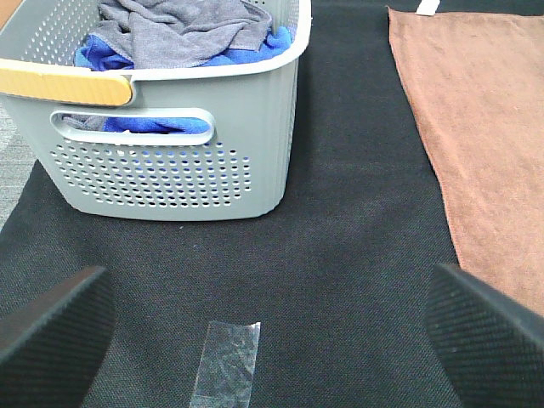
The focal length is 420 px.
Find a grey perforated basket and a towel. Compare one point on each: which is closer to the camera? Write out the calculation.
Grey perforated basket: pixel (225, 173), depth ~ 36.5 cm
Towel: pixel (167, 33), depth ~ 52.8 cm
Depths: 36.5 < 52.8
Closer: grey perforated basket
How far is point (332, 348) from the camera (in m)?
0.35
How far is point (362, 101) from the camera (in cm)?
55.4
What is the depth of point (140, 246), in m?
0.41
